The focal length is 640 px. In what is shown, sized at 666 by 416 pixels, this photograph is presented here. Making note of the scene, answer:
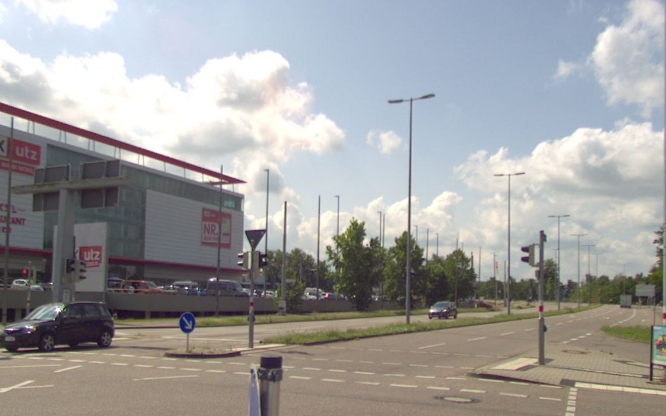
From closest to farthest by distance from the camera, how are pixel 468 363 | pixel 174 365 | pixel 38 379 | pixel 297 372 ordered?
1. pixel 38 379
2. pixel 297 372
3. pixel 174 365
4. pixel 468 363

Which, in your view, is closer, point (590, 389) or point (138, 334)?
point (590, 389)

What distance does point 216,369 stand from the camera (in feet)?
46.5

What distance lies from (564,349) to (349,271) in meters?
51.1

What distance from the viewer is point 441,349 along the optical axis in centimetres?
2141

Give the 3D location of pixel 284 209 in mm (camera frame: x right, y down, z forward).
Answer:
(-4302, 154, 55839)

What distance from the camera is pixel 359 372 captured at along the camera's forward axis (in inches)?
570

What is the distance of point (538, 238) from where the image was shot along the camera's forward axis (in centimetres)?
1745

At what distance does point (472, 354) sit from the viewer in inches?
787

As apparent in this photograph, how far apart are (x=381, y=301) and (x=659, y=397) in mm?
64605

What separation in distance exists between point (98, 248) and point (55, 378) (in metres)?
28.9

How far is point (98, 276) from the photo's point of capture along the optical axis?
127ft

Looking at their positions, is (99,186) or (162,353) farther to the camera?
(99,186)

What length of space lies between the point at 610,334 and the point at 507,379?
990 inches

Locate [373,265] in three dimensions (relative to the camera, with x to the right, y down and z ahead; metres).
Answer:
(4.53, 6.37, 73.00)

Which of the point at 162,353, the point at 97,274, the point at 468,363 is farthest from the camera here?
the point at 97,274

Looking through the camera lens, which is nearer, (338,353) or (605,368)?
(605,368)

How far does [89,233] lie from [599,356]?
3062 cm

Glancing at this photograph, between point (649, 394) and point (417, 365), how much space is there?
5735 mm

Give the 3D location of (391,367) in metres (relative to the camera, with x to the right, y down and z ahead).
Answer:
(1.44, 3.85, 15.71)

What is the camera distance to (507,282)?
2178 inches

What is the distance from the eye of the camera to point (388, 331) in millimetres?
29260

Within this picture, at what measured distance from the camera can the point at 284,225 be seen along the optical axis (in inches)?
2194
